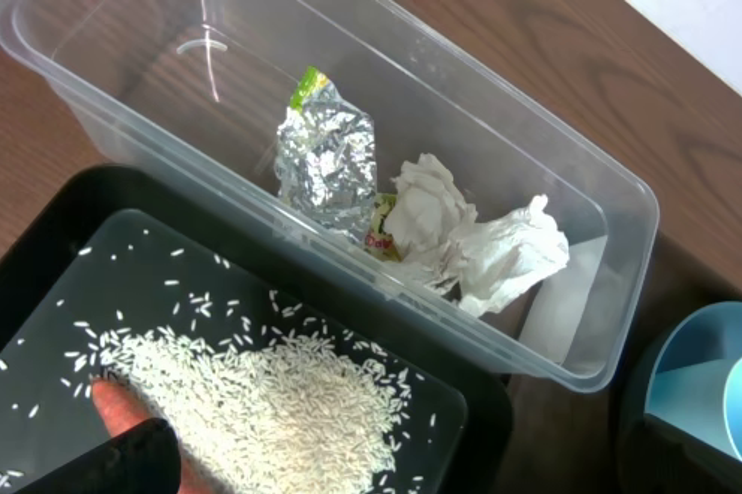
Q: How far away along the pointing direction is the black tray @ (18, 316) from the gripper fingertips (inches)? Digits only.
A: 5.4
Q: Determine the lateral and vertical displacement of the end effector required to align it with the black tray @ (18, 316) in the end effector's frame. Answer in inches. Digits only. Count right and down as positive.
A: -7.5, 2.2
